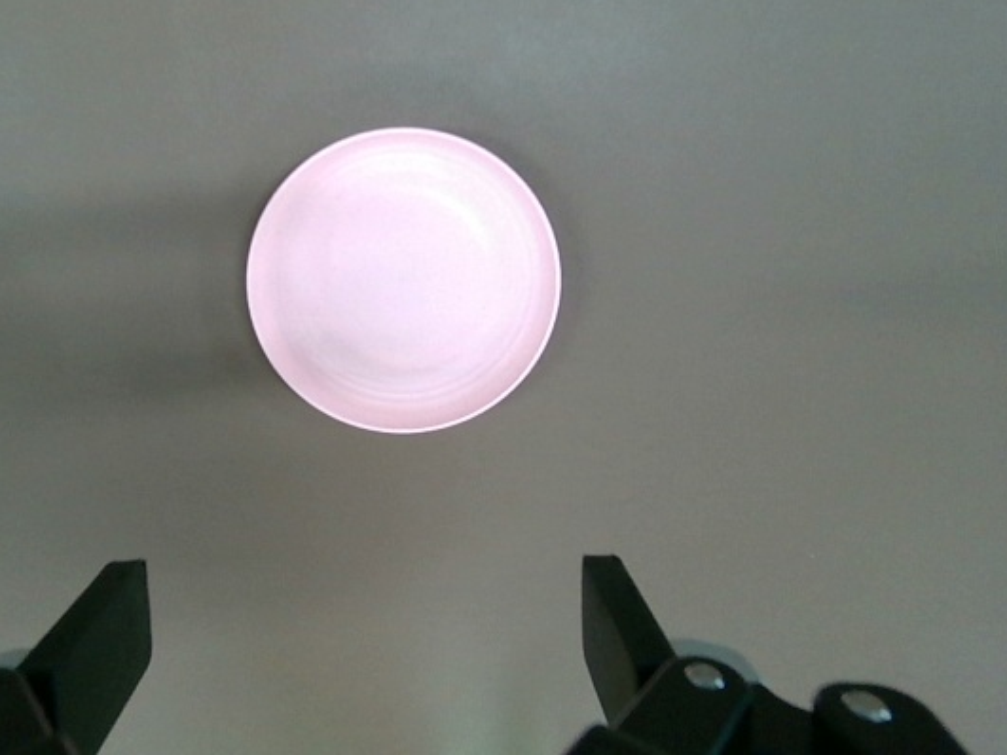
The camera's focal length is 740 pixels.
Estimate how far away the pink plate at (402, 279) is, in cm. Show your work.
Physical size ≈ 19.7 cm
Edges: (247, 280), (560, 280)
Size in pixels = 560 - 247 = 313 px
Distance = focal length × physical size / size in pixels = 740 × 19.7 / 313 = 46.6 cm
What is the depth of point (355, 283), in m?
0.48
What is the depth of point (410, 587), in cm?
54.6
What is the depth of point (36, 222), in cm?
47.0
